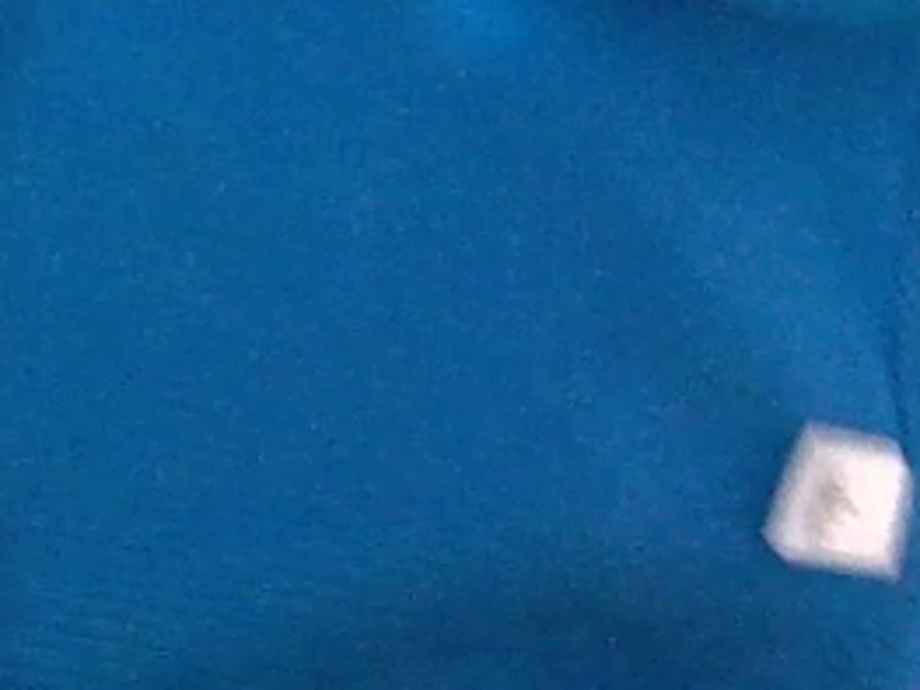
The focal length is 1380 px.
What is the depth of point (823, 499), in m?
0.142
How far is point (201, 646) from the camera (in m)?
0.121
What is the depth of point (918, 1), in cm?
14.1
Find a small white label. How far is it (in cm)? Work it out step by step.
Location: (837, 502)
Endpoints: (830, 568), (851, 433)
Apparent size = √((851 − 830)² + (568 − 433)²) = 137 px
Real size ≈ 1.4 cm
Distance = focal length × real size / apparent size = 1380 × 1.4 / 137 = 14.1 cm
